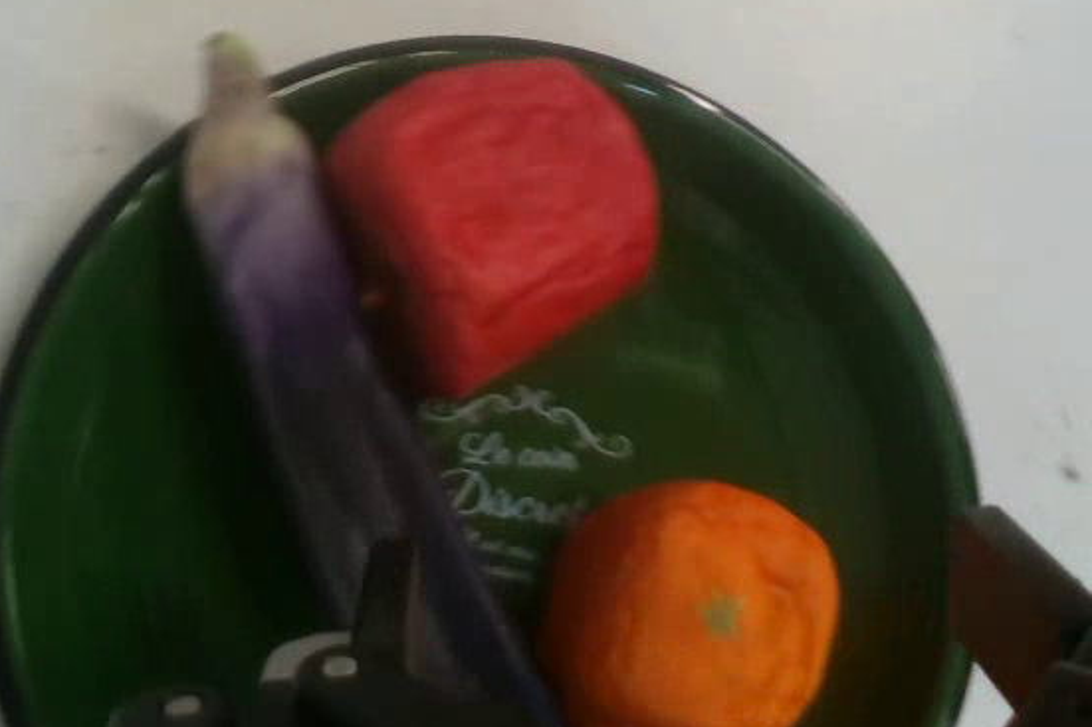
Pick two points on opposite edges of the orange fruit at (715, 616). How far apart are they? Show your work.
True span: about 6.2 cm
Edge pixels: (546, 616), (839, 616)
Span in the image = 839 - 546 = 293 px
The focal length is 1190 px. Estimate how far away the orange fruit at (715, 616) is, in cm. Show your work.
Depth = focal length * true span / span in the image = 1190 * 6.2 / 293 = 25.2 cm
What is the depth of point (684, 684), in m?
0.24
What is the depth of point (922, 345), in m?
0.29
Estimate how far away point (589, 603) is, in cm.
25.3
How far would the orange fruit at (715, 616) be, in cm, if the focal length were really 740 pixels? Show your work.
Depth = focal length * true span / span in the image = 740 * 6.2 / 293 = 15.7 cm
